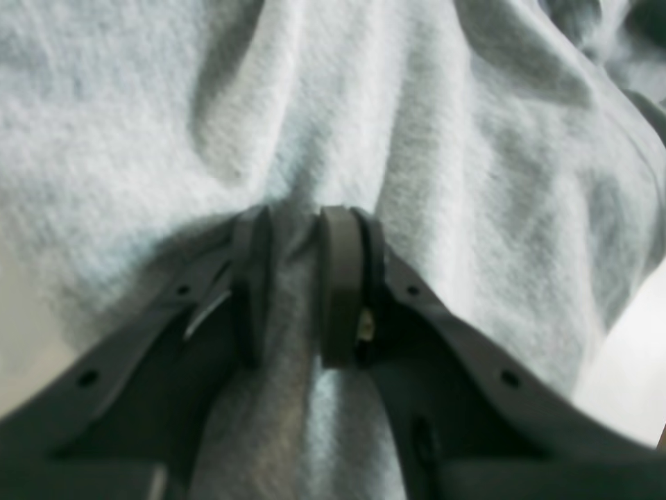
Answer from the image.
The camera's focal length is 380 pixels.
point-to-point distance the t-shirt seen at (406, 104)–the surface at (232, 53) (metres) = 0.06
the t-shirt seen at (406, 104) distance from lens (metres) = 0.13
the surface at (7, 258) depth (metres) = 0.08
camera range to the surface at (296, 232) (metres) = 0.11
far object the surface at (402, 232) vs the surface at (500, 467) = surface at (402, 232)
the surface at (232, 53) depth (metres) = 0.11
